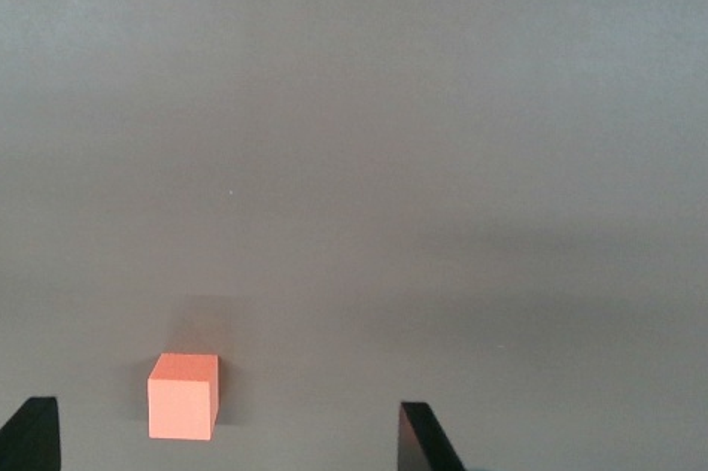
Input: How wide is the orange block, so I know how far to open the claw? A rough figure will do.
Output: 7 centimeters
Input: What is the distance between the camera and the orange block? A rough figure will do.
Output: 55 centimeters
